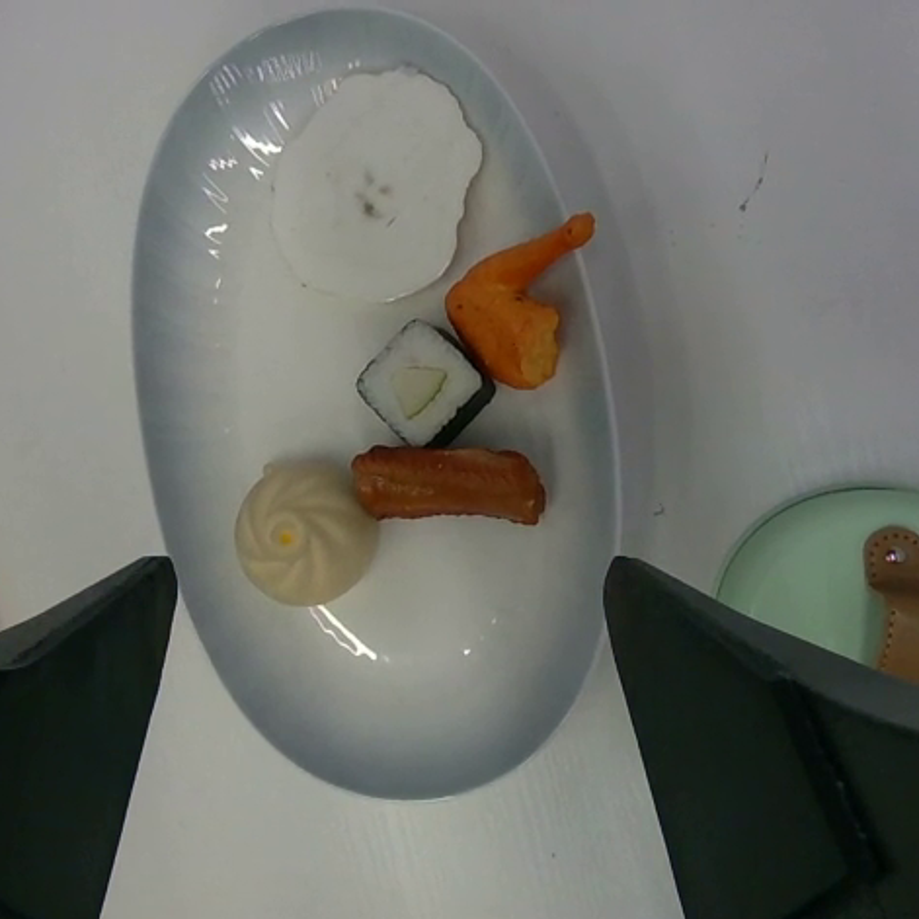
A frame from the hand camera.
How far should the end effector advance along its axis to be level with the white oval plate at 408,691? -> About 2.3 in.
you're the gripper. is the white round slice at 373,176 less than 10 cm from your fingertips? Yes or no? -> no
